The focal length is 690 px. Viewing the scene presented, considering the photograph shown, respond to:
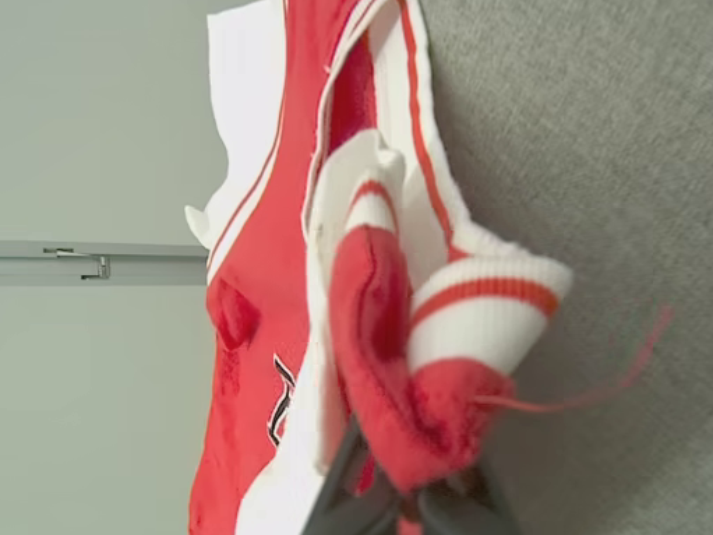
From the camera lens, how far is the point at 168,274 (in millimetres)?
898

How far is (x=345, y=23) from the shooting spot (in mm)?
206

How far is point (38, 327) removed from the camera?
901 mm

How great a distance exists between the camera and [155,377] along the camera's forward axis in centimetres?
101.0

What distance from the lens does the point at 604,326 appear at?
0.138 metres

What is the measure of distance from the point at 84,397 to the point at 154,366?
0.110 metres

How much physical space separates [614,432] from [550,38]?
8.2 centimetres

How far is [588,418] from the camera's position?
0.145m

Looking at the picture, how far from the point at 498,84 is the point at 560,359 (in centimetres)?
6.3

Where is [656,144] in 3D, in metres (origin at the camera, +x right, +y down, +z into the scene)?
(0.054, -0.022, 0.124)

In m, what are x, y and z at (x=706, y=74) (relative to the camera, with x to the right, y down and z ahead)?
(0.058, -0.032, 0.115)

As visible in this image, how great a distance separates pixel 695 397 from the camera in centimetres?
12.4

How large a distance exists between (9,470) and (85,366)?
9.20 inches

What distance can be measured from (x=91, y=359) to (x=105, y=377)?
4.0 centimetres

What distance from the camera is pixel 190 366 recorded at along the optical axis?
101.6 cm

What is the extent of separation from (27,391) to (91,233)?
0.277 metres

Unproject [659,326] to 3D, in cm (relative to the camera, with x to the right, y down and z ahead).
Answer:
(5.7, 1.1, 12.8)

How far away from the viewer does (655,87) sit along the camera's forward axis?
12.3 centimetres
